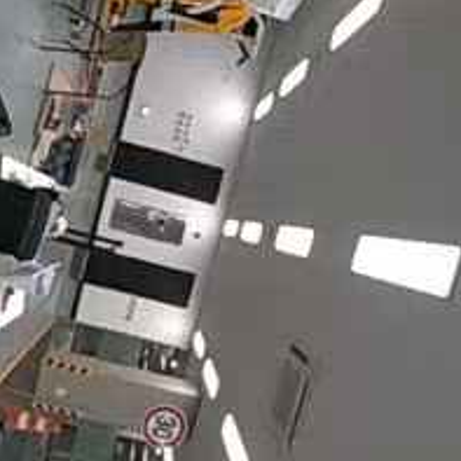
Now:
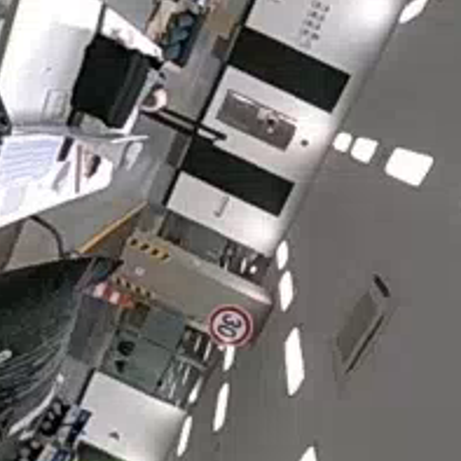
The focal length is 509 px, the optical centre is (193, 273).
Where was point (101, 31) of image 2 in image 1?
[0, 176]
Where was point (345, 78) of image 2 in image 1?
[220, 172]
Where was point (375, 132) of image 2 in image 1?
[258, 214]
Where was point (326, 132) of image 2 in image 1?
[214, 222]
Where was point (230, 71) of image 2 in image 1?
[114, 181]
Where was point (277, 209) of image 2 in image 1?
[184, 301]
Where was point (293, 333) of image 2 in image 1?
[228, 419]
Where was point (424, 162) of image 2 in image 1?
[308, 234]
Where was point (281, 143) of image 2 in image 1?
[175, 239]
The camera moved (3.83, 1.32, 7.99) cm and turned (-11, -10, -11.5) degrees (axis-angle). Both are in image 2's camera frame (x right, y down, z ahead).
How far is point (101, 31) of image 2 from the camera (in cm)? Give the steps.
Same point in image 1: (0, 176)
Lens distortion: small
With the camera's turn undone = (0, 176) rotated by (11, 10, 11.5) degrees = (120, 48)
Shift in x = 120 - 101 = 19 px
Pixels from centre = 120 - 193 = -73 px
Depth = (focal length * move right - pixels from centre * move ahead) / shift = (509 * 3.83 - (-73) * 7.99) / 19 = (1949.47 - (-583.27)) / 19 = 2532.74 / 19 = 133.3 cm
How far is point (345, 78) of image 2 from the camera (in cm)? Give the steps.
Same point in image 1: (220, 172)
Lens distortion: small
With the camera's turn undone = (220, 172) rotated by (11, 10, 11.5) degrees = (347, 78)
Shift in x = 347 - 345 = 2 px, too small to triangulate
Depth by eye: about 869.7 cm
